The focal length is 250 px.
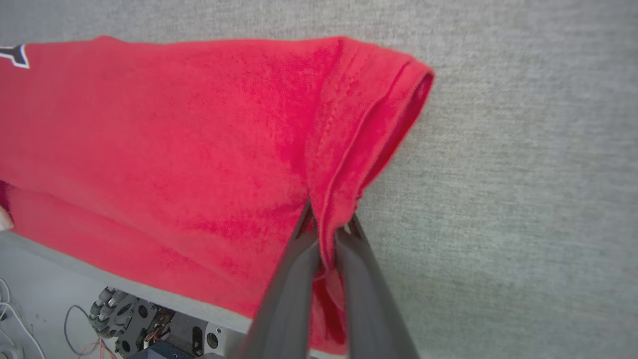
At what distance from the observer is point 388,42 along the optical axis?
0.289 feet

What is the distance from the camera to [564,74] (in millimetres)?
74

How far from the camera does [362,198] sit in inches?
3.94

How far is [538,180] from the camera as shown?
8.1 centimetres

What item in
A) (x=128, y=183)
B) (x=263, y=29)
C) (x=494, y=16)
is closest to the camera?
(x=494, y=16)

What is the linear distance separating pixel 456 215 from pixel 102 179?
17.7 cm

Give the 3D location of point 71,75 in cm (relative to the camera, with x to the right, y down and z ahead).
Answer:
(-13.9, -5.8, 13.1)

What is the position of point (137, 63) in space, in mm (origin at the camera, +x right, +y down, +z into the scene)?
(-87, -55, 115)

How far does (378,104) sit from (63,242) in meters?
0.233

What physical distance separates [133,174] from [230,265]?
0.231 ft

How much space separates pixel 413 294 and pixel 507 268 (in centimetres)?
3.6

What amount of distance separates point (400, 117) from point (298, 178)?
0.045m

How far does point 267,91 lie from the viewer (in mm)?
98

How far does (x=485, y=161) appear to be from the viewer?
85 millimetres

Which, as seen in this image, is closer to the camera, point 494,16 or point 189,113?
point 494,16

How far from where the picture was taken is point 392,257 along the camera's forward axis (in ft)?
0.332

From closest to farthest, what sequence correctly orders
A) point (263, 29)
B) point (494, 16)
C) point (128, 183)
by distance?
point (494, 16) → point (263, 29) → point (128, 183)

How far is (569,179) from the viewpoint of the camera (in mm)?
78

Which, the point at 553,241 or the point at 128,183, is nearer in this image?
the point at 553,241

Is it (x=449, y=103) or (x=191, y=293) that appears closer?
(x=449, y=103)

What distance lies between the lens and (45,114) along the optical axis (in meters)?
0.141

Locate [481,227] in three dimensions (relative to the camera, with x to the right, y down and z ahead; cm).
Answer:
(6.0, 1.8, 8.9)
